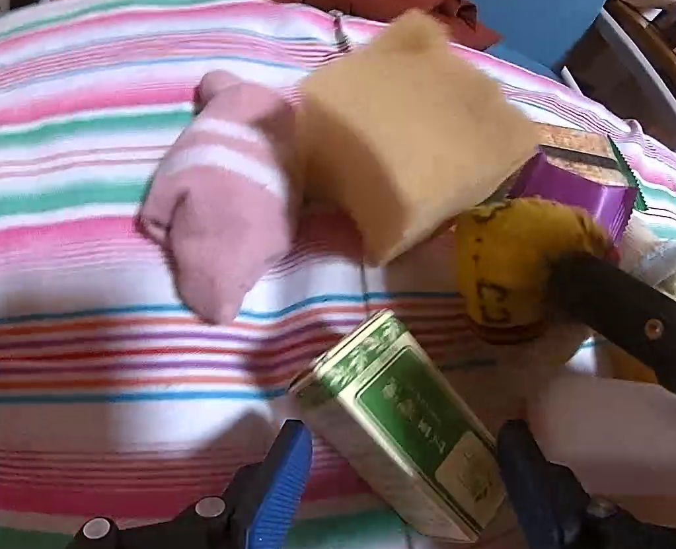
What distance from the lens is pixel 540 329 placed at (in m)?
0.14

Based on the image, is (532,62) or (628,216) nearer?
(628,216)

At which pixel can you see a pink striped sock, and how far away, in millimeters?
(220, 209), 130 millimeters

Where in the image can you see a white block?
[630, 434]

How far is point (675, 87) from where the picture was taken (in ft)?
2.03

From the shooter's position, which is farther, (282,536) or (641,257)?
(641,257)

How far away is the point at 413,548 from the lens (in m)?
0.11

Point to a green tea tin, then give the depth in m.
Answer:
(405, 427), 0.108 m

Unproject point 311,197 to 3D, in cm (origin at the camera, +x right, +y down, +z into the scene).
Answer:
(-1.1, -3.2, 16.7)

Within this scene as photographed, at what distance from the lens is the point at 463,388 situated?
14.8 centimetres

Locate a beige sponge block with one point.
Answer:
(412,150)

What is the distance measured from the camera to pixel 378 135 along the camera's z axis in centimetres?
11.4

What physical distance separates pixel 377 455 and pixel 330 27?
0.827 feet

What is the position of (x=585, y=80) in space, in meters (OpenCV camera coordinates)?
(0.597, -0.519, 0.807)

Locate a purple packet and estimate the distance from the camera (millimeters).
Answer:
(577, 189), 173 millimeters

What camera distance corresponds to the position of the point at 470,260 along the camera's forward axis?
0.457ft

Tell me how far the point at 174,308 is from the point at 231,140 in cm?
6.2

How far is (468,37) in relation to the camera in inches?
20.76

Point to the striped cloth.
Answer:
(48,361)

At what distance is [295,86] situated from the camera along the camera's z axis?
20.1cm

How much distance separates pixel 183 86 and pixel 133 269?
104 mm

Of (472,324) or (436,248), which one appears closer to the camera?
(472,324)
